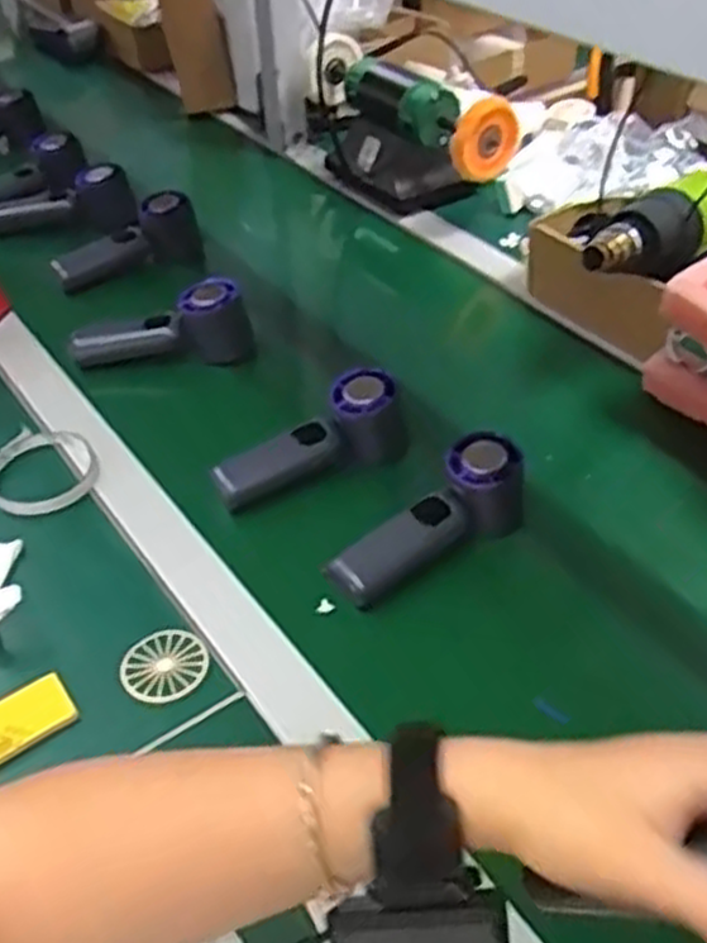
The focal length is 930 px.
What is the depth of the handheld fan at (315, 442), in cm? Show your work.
Opposite edges: (212, 468), (401, 406)
Real span ≈ 15.1 cm
Span in pixels = sqrt((401 - 212)^2 + (468 - 406)^2) = 199 px
Distance from the camera = focal length * real span / span in pixels = 930 * 15.1 / 199 = 70.6 cm
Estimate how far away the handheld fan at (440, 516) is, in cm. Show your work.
Opposite edges: (354, 605), (519, 449)
Real span ≈ 15.7 cm
Span in pixels = sqrt((519 - 354)^2 + (605 - 449)^2) = 227 px
Distance from the camera = focal length * real span / span in pixels = 930 * 15.7 / 227 = 64.3 cm
